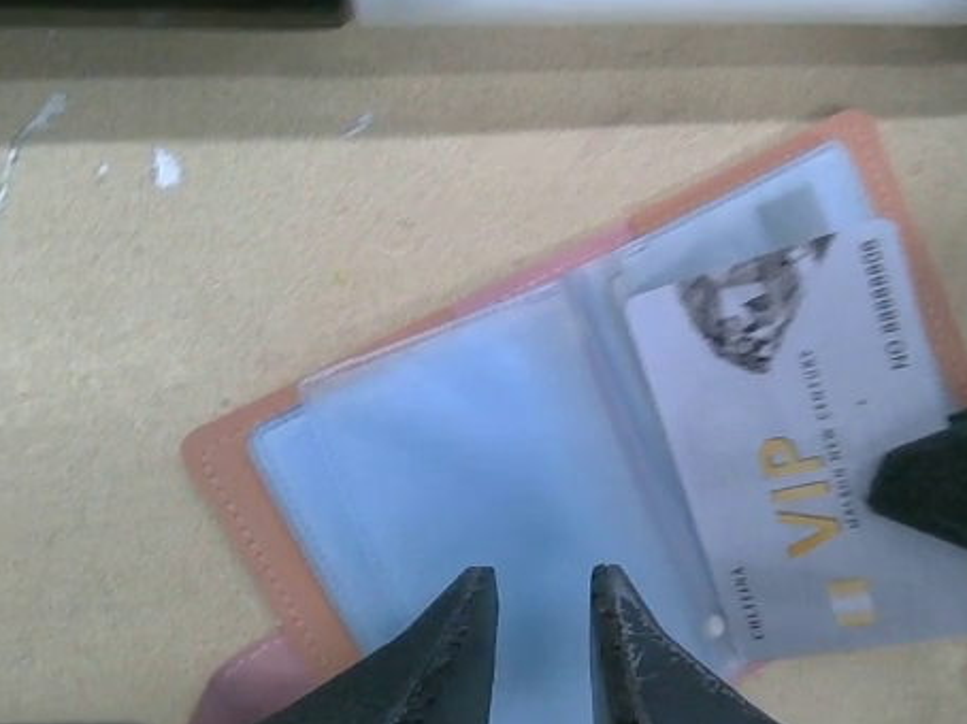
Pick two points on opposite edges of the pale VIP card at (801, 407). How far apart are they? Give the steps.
Real size ≈ 8.7 cm
Opposite edges: (757, 259), (873, 644)
Size in the image = √((873 - 757)² + (644 - 259)²) = 402 px
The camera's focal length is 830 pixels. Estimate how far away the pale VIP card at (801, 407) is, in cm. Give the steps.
Depth = focal length × real size / size in the image = 830 × 8.7 / 402 = 18.0 cm
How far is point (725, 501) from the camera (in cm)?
17.8
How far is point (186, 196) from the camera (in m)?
0.157
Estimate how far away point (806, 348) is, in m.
0.167
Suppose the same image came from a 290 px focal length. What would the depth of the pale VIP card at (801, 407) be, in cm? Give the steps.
Depth = focal length × real size / size in the image = 290 × 8.7 / 402 = 6.3 cm
